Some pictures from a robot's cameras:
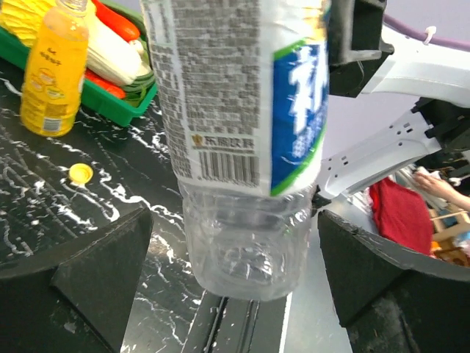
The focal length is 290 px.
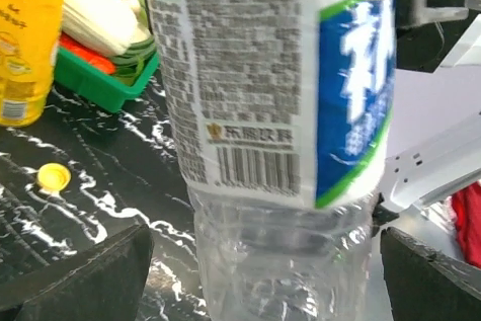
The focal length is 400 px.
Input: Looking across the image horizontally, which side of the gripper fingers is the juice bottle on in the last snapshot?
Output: Left.
